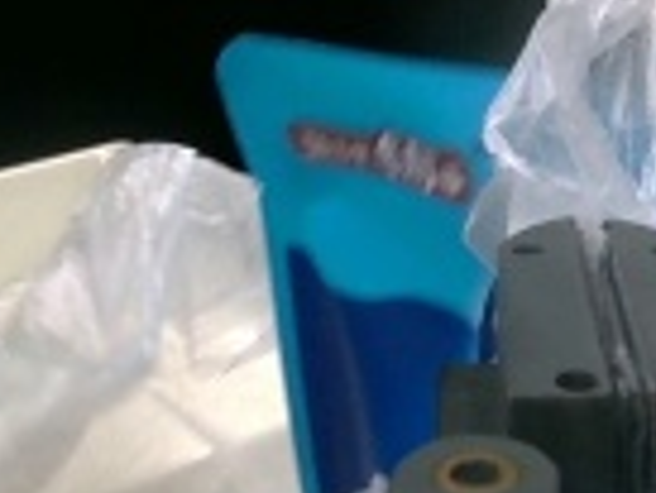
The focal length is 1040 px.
- Looking at this photo, what's the depth of the blue pack near <371, 265>?
- ~0.7 ft
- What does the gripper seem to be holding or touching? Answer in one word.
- Plastic
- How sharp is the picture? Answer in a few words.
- Blurry and low resolution
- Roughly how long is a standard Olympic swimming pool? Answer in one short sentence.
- An Olympic swimming pool is 50 metres long.
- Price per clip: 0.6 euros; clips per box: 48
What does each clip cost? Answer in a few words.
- 0.6 euros
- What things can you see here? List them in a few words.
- Blue pack, clear plastic, grey gripper
- distance from camera to the point at <16, 131>?
- ~4.9 ft
